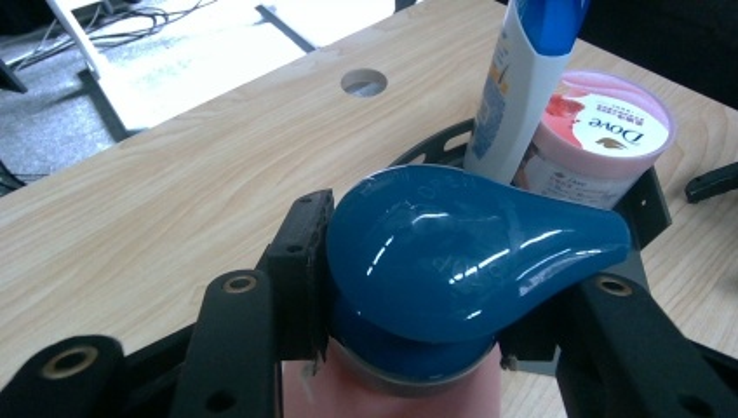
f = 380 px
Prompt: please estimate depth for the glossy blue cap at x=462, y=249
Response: 0.070 meters

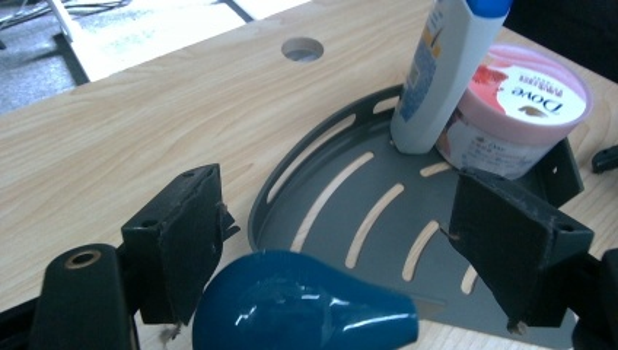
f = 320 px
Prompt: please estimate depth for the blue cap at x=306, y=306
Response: 0.059 meters

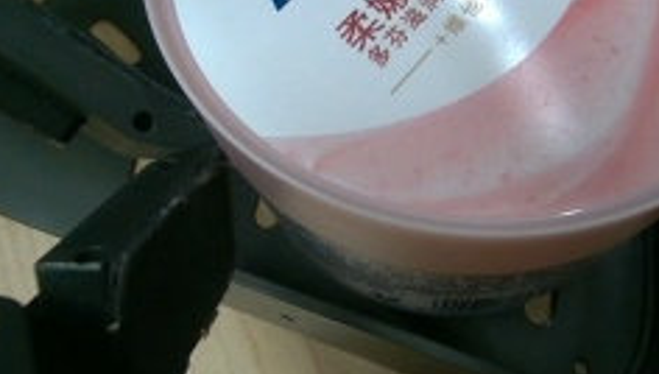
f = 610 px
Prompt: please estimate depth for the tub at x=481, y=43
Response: 0.067 meters

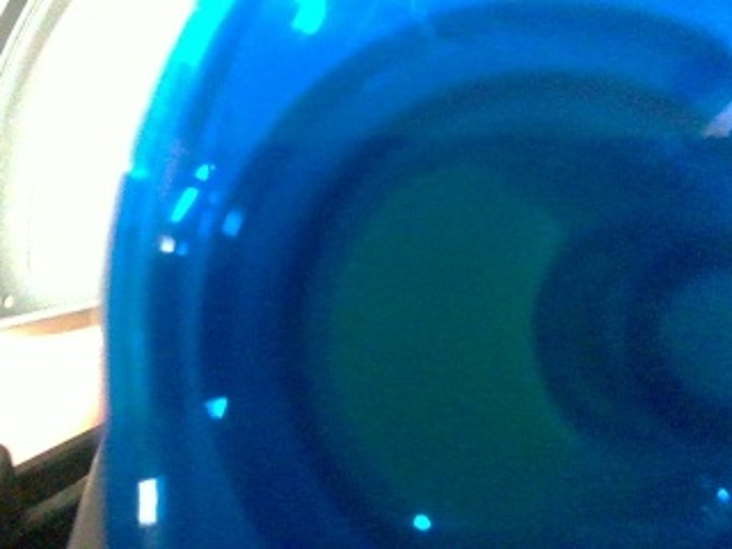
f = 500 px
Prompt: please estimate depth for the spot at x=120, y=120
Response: 0.194 meters

